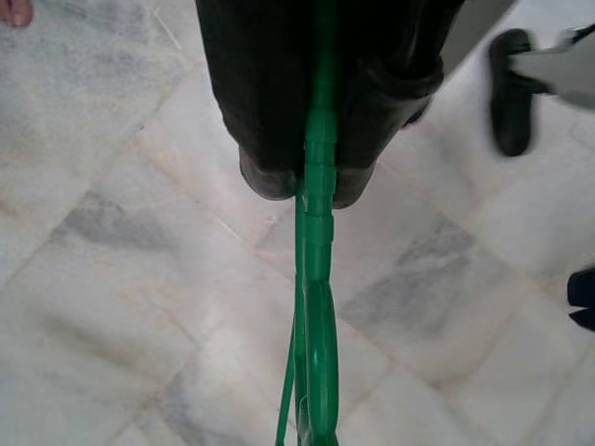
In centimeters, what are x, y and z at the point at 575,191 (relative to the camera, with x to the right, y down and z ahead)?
(46.5, -6.3, 61.2)

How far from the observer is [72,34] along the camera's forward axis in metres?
0.600

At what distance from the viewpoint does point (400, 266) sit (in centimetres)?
61.3

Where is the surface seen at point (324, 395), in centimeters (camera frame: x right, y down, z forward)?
(0.5, 2.9, 6.4)

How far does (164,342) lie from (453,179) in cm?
55.2

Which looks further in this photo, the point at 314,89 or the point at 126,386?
the point at 126,386

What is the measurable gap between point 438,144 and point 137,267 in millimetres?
539

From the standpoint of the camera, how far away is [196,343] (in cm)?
61.6

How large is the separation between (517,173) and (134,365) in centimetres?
71.5

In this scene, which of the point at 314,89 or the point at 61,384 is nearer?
the point at 314,89

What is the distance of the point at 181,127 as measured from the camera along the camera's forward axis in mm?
605

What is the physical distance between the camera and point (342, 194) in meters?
0.084

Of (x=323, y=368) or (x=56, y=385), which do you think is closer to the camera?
(x=323, y=368)

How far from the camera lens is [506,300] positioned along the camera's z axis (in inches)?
24.29

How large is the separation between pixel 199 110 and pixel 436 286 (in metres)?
0.487

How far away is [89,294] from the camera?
0.620 m

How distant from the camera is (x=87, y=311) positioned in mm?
619
